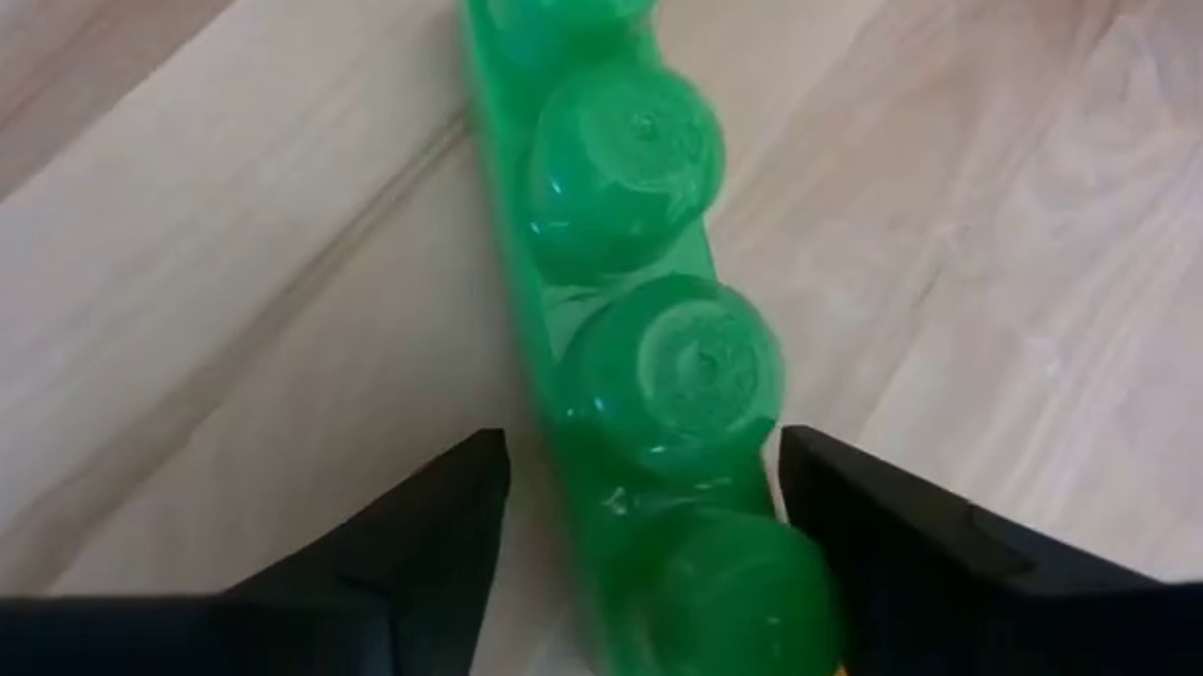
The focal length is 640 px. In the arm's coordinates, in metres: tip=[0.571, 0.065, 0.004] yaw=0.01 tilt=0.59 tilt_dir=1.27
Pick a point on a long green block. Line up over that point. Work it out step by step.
Long green block: at (627, 324)
Spot straight below the gripper: (635, 455)
Error right in the image ≈ -0.011 m
Error up in the image ≈ 0.015 m
Image right, in the arm's axes = (cos(yaw), sin(yaw)) = (cos(0.01), sin(0.01)) = (1.000, 0.010)
Image up, in the arm's axes = (-sin(yaw), cos(yaw)) = (-0.010, 1.000)
Move = error right × image right + error up × image up = -0.011 × (1.000, 0.010) + 0.015 × (-0.010, 1.000) = (-0.011, 0.015) m
New position = tip + move = (0.571, 0.065) + (-0.011, 0.015) = (0.560, 0.080) m
Distance to move = √((-0.011)² + 0.015²) = 0.019 m
Lined up before moving (within 0.02 m)? 0.019 < 0.02, so yes
